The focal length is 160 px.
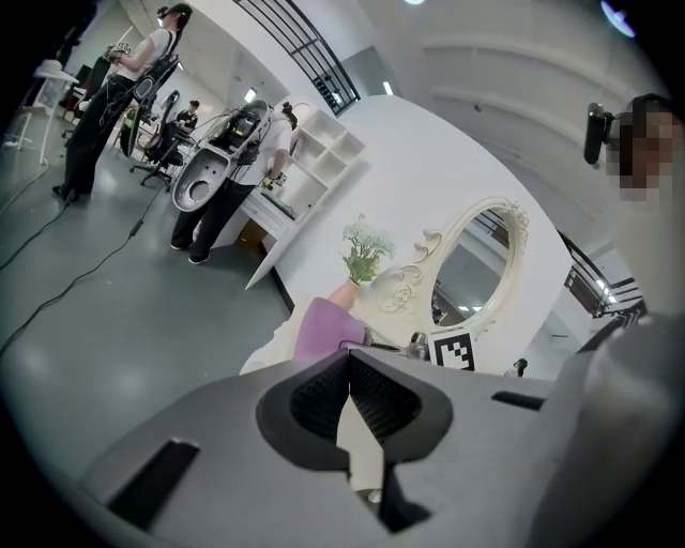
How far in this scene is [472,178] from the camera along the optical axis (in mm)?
1108

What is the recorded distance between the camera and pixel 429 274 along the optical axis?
0.490 meters

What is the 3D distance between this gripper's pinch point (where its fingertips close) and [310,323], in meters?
0.159

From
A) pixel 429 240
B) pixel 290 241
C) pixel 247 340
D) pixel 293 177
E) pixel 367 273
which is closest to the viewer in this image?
pixel 367 273

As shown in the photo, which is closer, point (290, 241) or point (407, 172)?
point (407, 172)

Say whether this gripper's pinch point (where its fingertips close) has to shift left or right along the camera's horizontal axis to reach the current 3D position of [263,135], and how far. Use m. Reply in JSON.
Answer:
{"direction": "left", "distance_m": 0.521}

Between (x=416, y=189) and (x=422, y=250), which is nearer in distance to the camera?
(x=422, y=250)

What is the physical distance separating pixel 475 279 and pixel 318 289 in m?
3.120

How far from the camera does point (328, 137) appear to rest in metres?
1.501

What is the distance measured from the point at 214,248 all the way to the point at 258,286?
0.660 m

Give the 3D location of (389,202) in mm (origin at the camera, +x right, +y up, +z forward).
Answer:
(430, 664, 1471)

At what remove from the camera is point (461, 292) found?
284.6 centimetres

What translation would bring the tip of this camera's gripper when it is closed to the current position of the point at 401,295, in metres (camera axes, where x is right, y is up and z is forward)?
(0.171, -0.025, 0.378)

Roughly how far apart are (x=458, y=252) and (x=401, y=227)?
2409mm

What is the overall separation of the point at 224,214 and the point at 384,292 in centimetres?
127.8

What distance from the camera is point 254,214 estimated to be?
4.034 ft

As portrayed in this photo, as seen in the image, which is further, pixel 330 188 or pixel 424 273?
pixel 330 188

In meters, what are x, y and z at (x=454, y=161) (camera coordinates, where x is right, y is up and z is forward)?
(1.080, 1.087, 1.229)

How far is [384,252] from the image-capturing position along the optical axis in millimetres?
348

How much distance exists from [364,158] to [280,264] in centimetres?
165.8

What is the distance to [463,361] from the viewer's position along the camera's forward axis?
0.161 metres

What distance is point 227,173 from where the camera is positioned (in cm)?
82.0

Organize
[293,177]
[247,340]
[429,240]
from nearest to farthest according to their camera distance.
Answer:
[429,240] → [247,340] → [293,177]

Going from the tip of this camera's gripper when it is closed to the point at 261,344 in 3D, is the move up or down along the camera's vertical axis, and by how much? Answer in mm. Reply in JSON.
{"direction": "down", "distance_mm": 496}

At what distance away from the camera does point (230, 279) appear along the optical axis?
4.425 ft

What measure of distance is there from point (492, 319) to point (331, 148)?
6.348ft

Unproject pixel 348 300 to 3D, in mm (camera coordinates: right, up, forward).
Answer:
(10, -77, 421)
